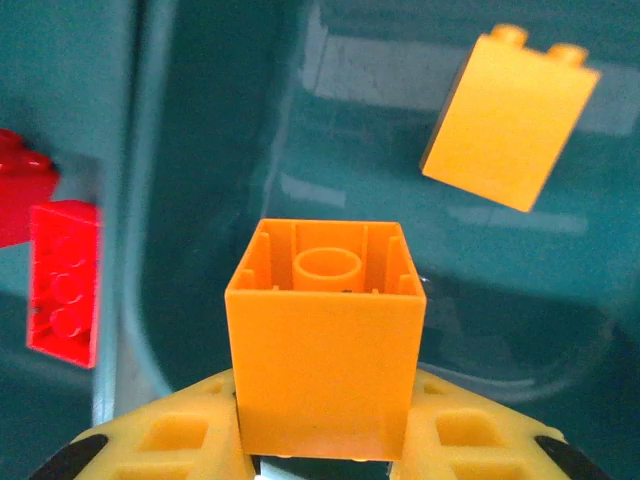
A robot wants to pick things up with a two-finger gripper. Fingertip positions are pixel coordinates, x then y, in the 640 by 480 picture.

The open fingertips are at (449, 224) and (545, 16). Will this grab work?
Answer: Yes

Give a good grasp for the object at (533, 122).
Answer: [[410, 97], [572, 153]]

